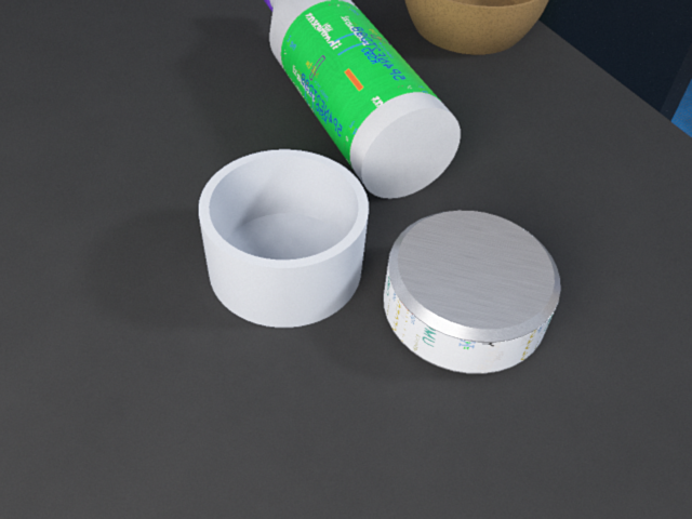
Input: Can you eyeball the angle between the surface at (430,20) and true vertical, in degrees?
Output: 16 degrees.
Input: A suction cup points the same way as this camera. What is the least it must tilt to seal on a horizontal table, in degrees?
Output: 42 degrees.
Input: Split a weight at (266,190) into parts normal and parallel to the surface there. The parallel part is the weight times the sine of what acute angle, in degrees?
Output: 89 degrees.
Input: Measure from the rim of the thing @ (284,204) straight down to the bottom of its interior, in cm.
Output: 4.3 centimetres.
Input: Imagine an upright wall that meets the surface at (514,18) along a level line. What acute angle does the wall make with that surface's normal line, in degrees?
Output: 82 degrees.
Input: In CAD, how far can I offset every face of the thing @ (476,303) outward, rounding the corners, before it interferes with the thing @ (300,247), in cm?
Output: 1.4 centimetres.
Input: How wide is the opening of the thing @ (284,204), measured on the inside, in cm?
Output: 7.4 centimetres.
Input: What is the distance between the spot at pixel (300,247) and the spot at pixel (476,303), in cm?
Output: 10.9 centimetres.
